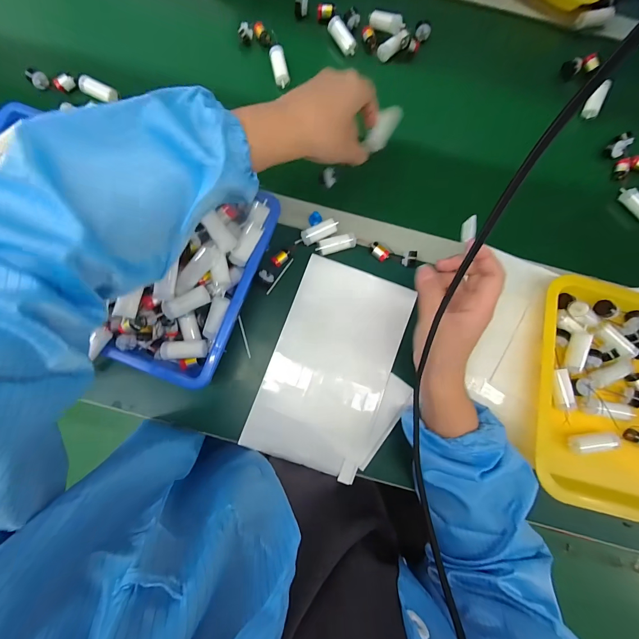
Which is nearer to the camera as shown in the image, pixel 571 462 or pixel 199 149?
pixel 199 149

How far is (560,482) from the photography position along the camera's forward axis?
0.349 metres

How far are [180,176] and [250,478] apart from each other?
272mm

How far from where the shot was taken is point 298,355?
414mm

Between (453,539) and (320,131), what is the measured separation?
1.399 ft

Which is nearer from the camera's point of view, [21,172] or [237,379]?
[21,172]

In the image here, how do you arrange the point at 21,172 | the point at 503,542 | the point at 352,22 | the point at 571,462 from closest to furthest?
the point at 21,172, the point at 503,542, the point at 571,462, the point at 352,22

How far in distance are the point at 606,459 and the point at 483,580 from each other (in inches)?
8.13

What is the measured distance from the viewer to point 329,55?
531 mm

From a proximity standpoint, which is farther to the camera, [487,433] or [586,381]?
[586,381]

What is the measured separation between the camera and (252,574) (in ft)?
0.683

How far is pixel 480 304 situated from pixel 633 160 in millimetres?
407

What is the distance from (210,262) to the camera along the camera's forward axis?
13.47 inches

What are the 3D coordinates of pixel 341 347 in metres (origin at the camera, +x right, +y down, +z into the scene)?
(0.028, 0.037, 0.413)

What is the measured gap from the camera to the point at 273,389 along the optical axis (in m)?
0.408

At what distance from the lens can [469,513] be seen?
1.056 ft

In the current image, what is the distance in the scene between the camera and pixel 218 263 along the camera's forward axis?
1.136 feet

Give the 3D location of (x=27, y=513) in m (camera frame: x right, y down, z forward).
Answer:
(-0.143, 0.095, 0.156)

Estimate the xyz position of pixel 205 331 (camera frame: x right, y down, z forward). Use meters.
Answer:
(-0.132, 0.014, 0.371)

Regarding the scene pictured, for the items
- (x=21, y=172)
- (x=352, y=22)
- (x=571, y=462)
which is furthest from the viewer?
(x=352, y=22)

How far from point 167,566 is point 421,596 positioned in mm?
223

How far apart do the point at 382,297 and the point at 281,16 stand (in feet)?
2.055

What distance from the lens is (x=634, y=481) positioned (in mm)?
378
